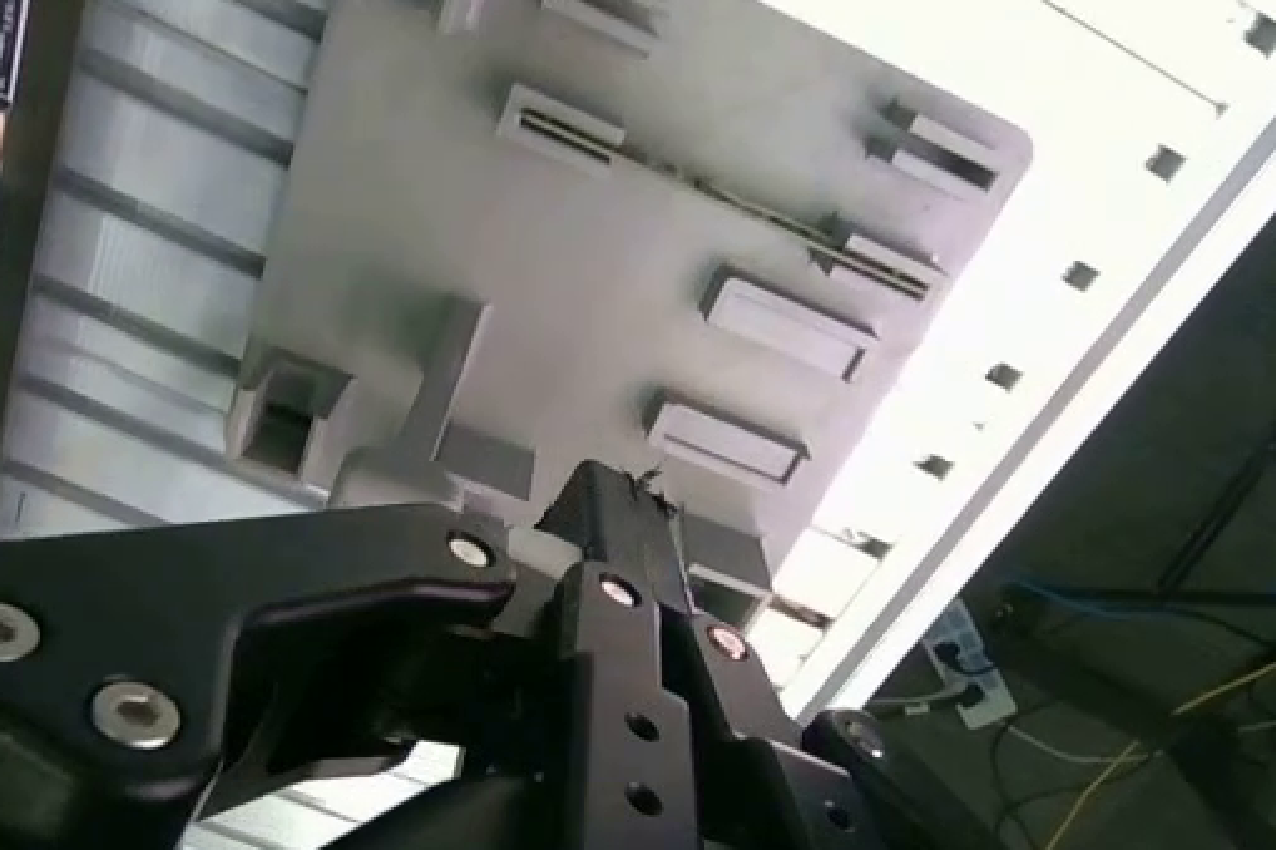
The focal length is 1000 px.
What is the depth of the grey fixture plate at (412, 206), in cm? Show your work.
Real size ~ 21.4 cm
Opposite edges: (299, 139), (907, 350)
Apparent size = sqrt((907 - 299)**2 + (350 - 139)**2) = 644 px
Depth = focal length * real size / apparent size = 1000 * 21.4 / 644 = 33.2 cm
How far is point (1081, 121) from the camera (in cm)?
30.9
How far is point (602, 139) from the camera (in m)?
0.29
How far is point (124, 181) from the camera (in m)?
0.33
